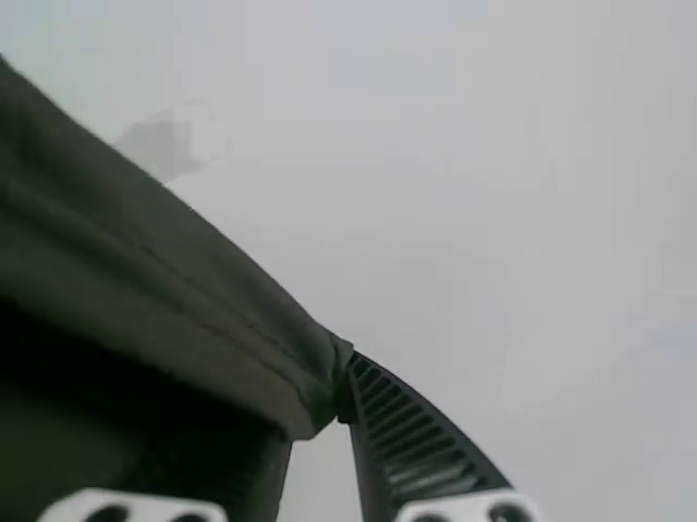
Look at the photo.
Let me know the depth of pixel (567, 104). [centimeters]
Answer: 29.9 cm.
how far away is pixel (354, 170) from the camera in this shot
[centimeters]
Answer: 28.9 cm.
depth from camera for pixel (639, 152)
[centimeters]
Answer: 30.6 cm.
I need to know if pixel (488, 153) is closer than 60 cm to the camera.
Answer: Yes.
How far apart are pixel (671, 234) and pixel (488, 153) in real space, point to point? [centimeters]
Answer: 13.0 cm.
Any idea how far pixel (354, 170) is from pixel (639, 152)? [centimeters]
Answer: 17.8 cm.
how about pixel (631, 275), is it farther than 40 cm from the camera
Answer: No.
